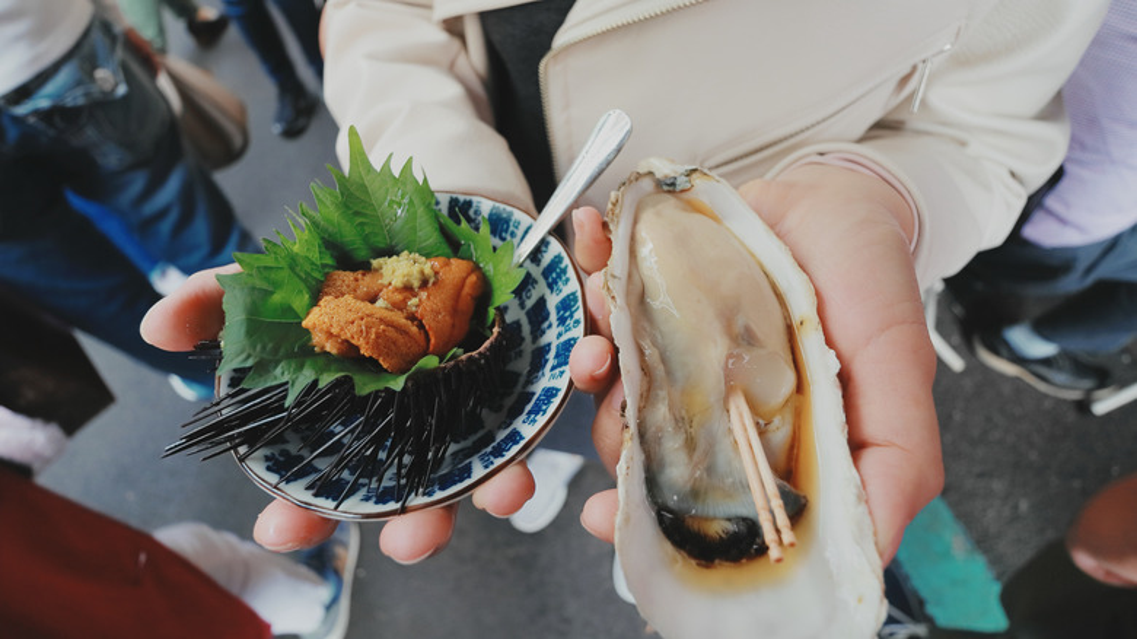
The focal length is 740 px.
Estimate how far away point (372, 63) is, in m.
0.296
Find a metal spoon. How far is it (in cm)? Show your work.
Pixel: (579, 177)
Edges: (513, 264), (626, 114)
Span in the image = √((626 − 513)² + (264 − 114)²) = 188 px
True span ≈ 6.6 cm
Depth = focal length × true span ÷ span in the image = 740 × 6.6 ÷ 188 = 26.0 cm
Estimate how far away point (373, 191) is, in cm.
25.7
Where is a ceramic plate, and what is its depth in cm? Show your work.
Pixel: (503, 422)
Edges: (340, 518), (579, 276)
Span in the image = √((579 − 340)² + (518 − 276)²) = 340 px
True span ≈ 11.9 cm
Depth = focal length × true span ÷ span in the image = 740 × 11.9 ÷ 340 = 25.9 cm
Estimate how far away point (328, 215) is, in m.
0.252
